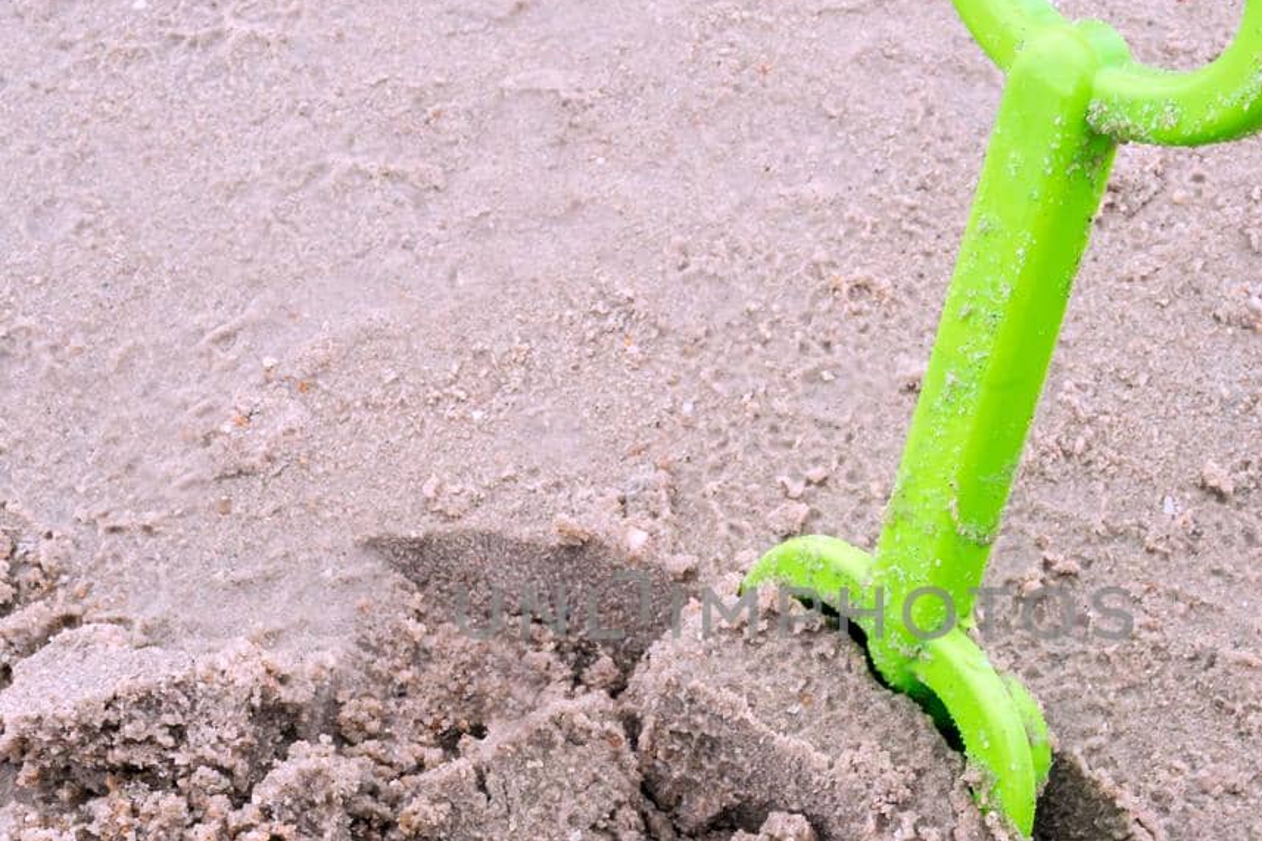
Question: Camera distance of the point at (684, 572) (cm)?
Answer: 61.6cm

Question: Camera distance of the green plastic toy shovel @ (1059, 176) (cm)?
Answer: 47.9cm

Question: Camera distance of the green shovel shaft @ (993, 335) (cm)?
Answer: 50.4cm

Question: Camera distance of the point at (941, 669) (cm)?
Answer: 55.8cm

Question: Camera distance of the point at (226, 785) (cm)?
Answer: 53.9cm

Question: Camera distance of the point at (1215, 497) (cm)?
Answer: 64.6cm

